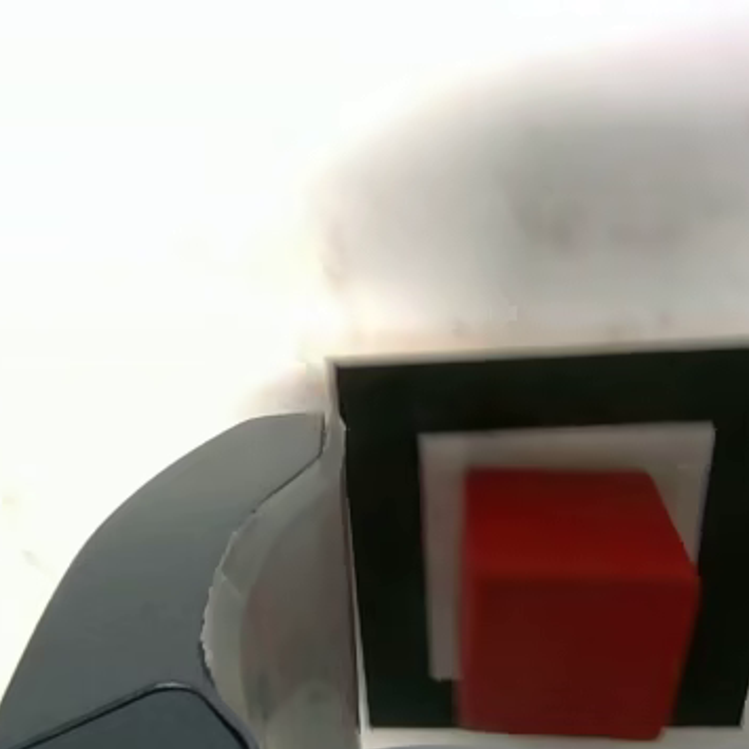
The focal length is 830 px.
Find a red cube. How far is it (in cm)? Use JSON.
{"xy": [581, 583], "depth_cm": 14.9}
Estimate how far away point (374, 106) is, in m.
0.15
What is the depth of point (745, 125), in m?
0.14
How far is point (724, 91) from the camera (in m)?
0.14
